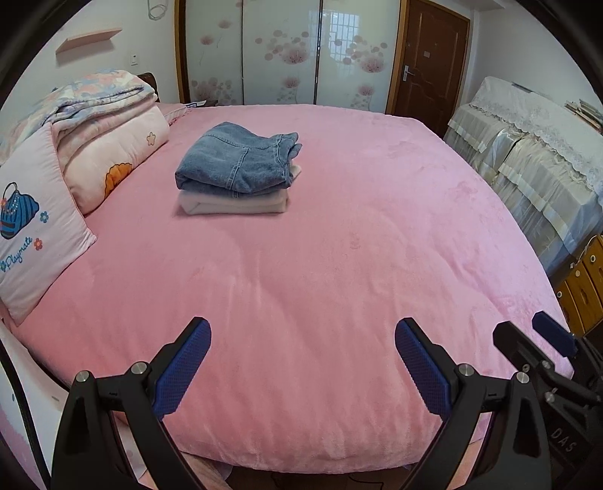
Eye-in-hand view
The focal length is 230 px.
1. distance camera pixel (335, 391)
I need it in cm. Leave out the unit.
26.9
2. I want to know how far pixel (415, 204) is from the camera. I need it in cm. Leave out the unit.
57.5
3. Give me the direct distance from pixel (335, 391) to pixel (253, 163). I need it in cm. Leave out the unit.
48.5
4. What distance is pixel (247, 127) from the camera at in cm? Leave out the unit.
95.9
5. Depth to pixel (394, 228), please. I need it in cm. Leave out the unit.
49.8
